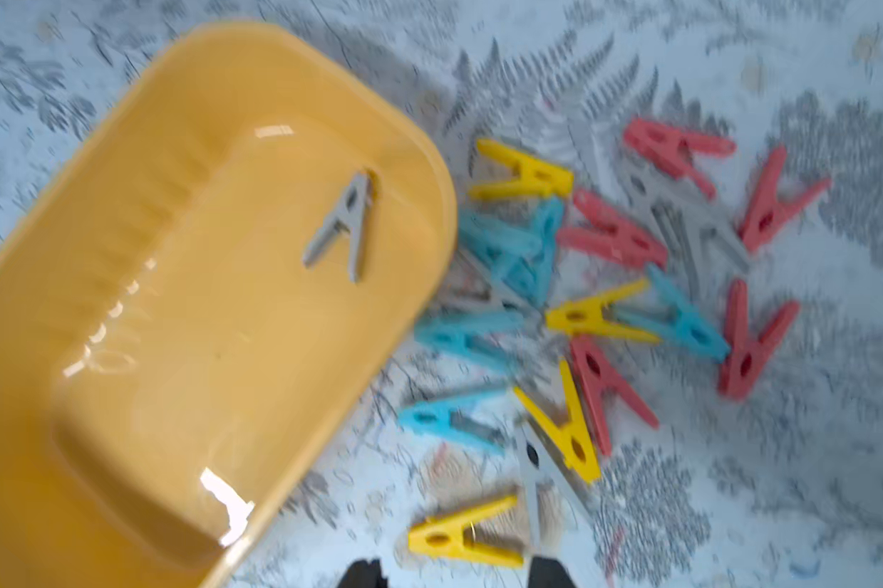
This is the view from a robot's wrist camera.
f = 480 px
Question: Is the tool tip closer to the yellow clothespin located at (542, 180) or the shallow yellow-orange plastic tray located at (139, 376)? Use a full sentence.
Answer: Considering the yellow clothespin located at (542, 180) and the shallow yellow-orange plastic tray located at (139, 376), the one nearest the gripper tips turns out to be the yellow clothespin.

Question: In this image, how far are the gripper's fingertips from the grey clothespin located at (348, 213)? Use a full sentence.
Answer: From the end effector fingertips to the grey clothespin located at (348, 213) it is 19.9 centimeters.

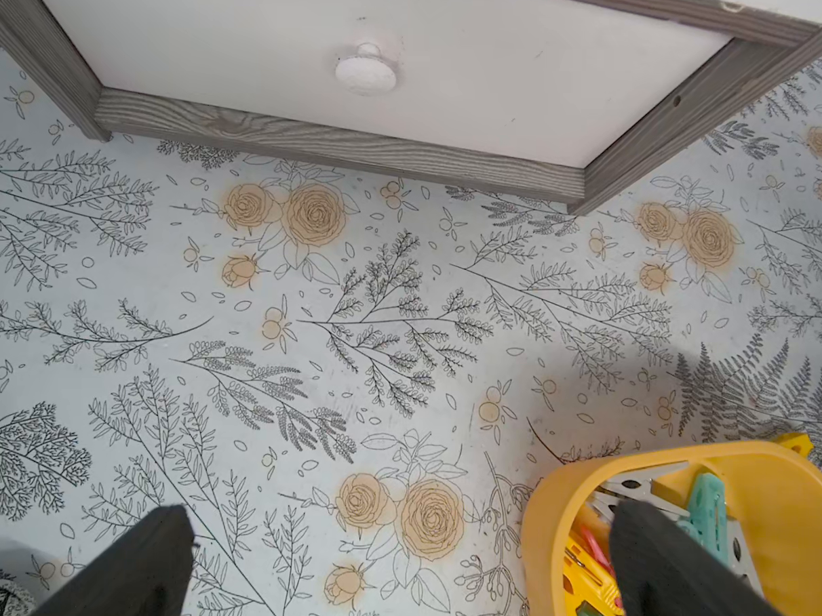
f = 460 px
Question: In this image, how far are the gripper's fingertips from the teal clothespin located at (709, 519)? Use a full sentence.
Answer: From the end effector fingertips to the teal clothespin located at (709, 519) it is 25.8 centimeters.

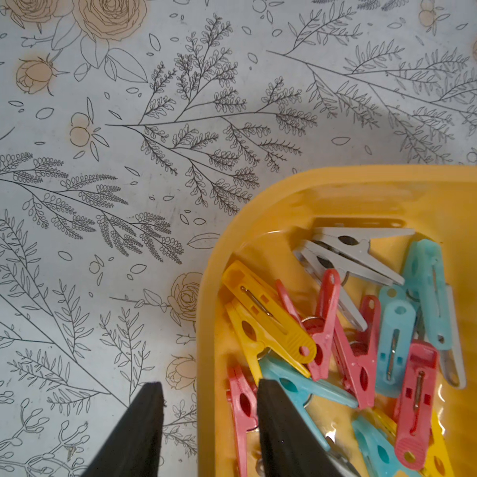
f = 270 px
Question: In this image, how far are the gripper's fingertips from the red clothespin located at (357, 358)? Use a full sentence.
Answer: From the end effector fingertips to the red clothespin located at (357, 358) it is 9.4 centimeters.

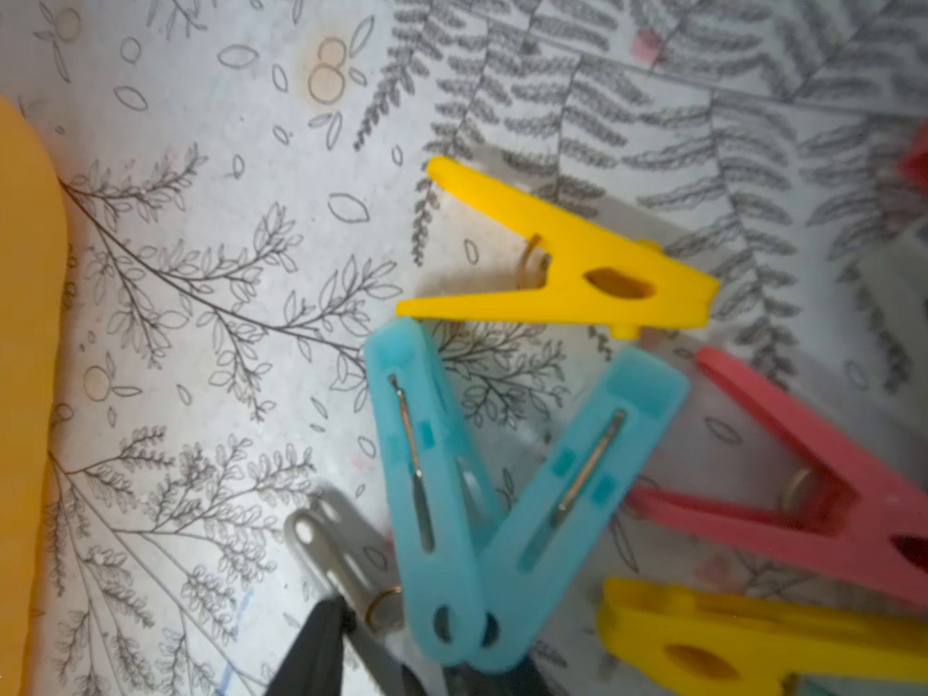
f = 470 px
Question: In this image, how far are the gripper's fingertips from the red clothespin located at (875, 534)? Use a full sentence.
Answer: From the end effector fingertips to the red clothespin located at (875, 534) it is 8.0 centimeters.

